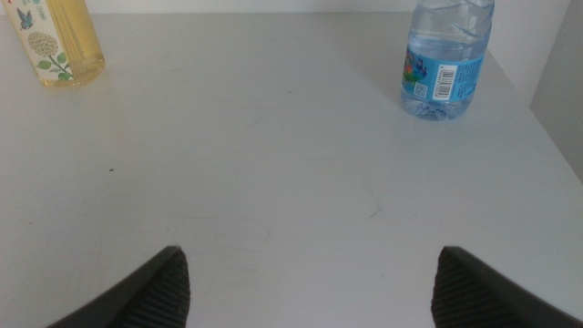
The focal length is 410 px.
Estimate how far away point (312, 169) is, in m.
0.331
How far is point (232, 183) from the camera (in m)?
0.321
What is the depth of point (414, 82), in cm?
36.1
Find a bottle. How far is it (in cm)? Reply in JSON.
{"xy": [452, 22], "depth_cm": 31.6}
